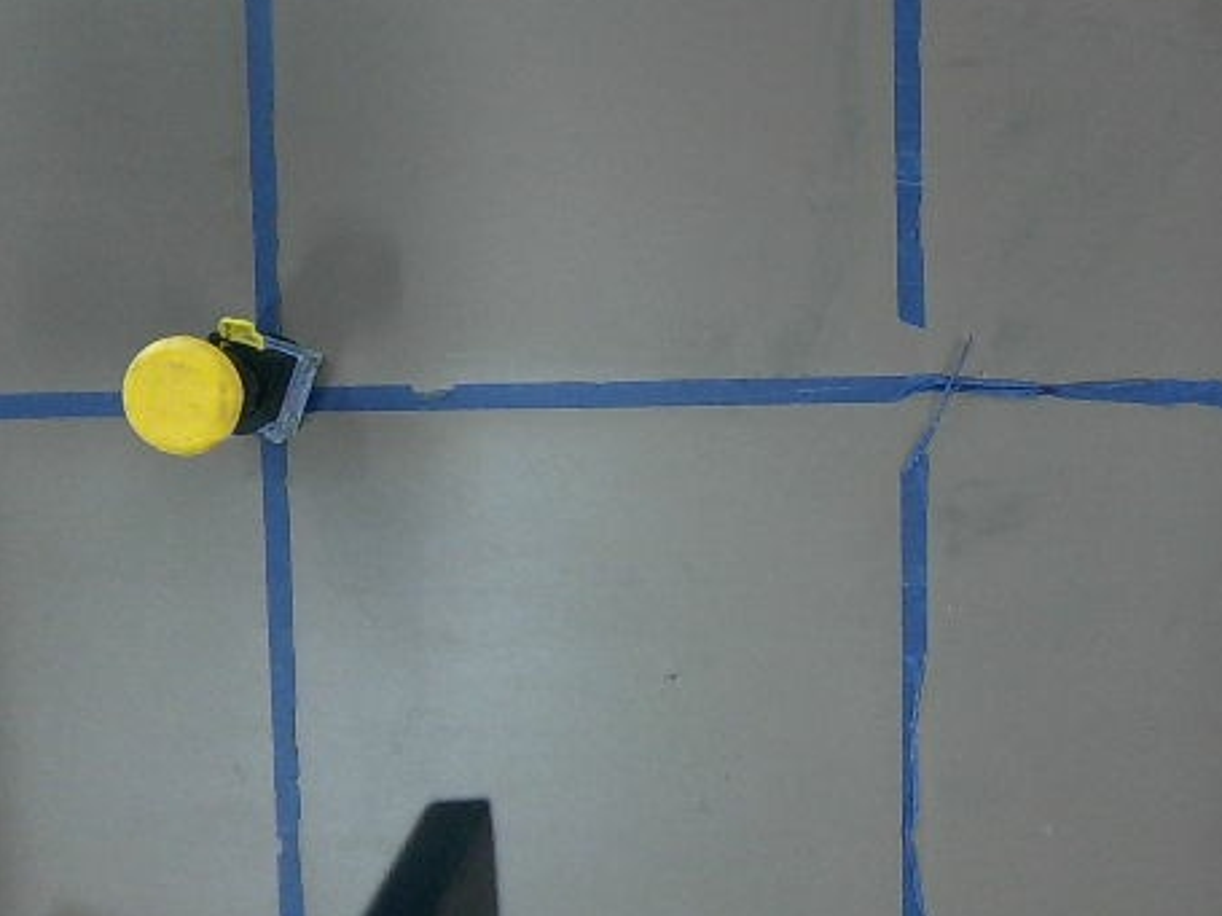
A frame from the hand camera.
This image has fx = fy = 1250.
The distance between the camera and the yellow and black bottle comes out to 16 inches.
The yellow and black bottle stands 3 inches high.
